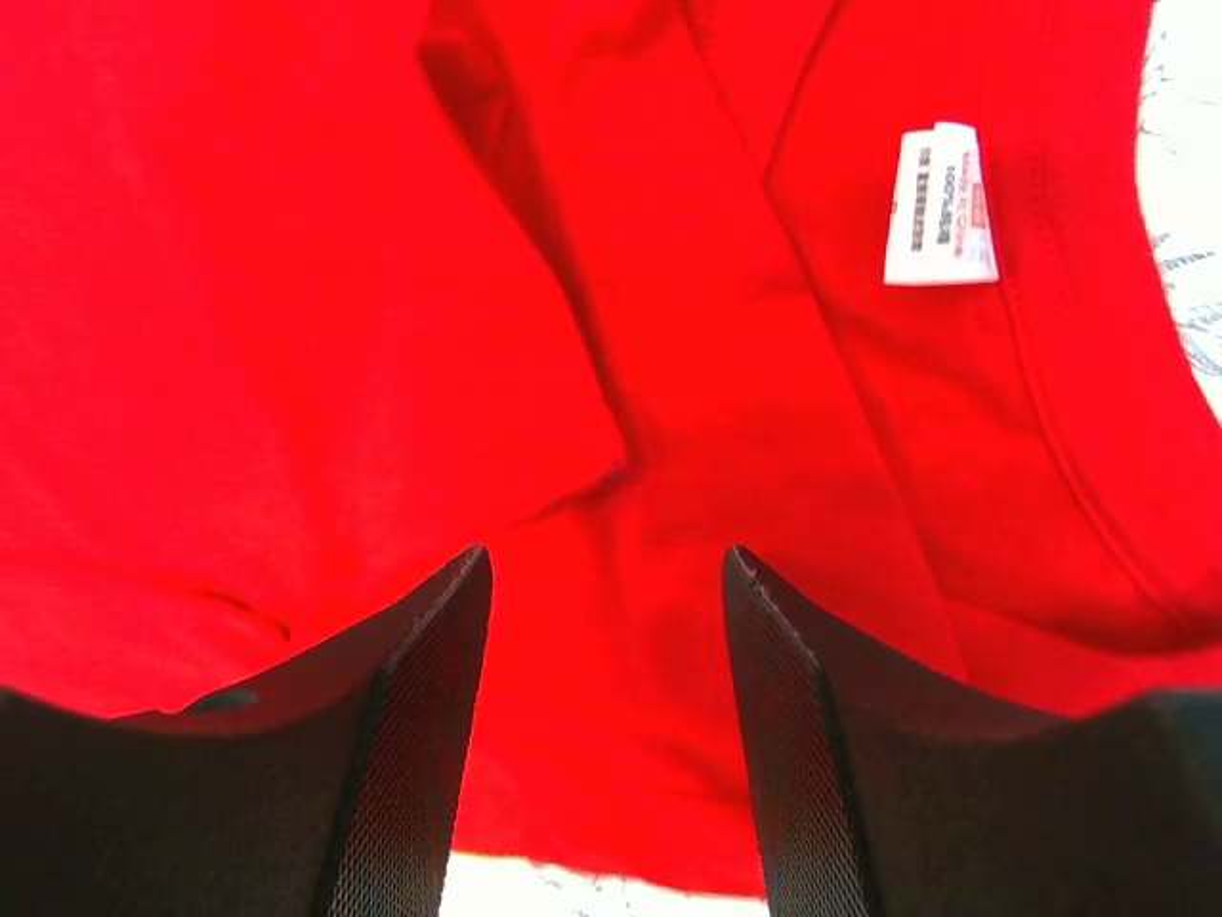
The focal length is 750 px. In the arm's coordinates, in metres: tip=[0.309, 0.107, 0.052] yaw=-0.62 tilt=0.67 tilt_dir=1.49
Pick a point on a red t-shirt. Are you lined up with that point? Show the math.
Red t-shirt: at (358, 314)
Where the gripper would land, going straight down: (663, 503)
Offset right in the image ~ -0.084 m
Offset up in the image ~ 0.042 m
Image right, in the arm's axes = (cos(yaw), sin(yaw)) = (cos(-0.62), sin(-0.62)) = (0.814, -0.581)
Image up, in the arm's axes = (-sin(yaw), cos(yaw)) = (0.581, 0.814)
Move = offset right * image right + offset up * image up = -0.084 * (0.814, -0.581) + 0.042 * (0.581, 0.814) = (-0.044, 0.083) m
Target = tip + move = (0.309, 0.107) + (-0.044, 0.083) = (0.265, 0.190) m
Distance to move = sqrt((-0.044)**2 + 0.083**2) = 0.094 m
Lined up (within 0.02 m)? 0.094 >= 0.02, so no
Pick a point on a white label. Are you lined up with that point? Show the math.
White label: at (940, 239)
Where the gripper would land, going straight down: (663, 503)
Offset right in the image ~ 0.055 m
Offset up in the image ~ 0.063 m
Image right, in the arm's axes = (cos(yaw), sin(yaw)) = (cos(-0.62), sin(-0.62)) = (0.814, -0.581)
Image up, in the arm's axes = (-sin(yaw), cos(yaw)) = (0.581, 0.814)
Move = offset right * image right + offset up * image up = 0.055 * (0.814, -0.581) + 0.063 * (0.581, 0.814) = (0.081, 0.019) m
Target = tip + move = (0.309, 0.107) + (0.081, 0.019) = (0.390, 0.126) m
Distance to move = sqrt(0.081**2 + 0.019**2) = 0.083 m
Lined up (within 0.02 m)? 0.083 >= 0.02, so no
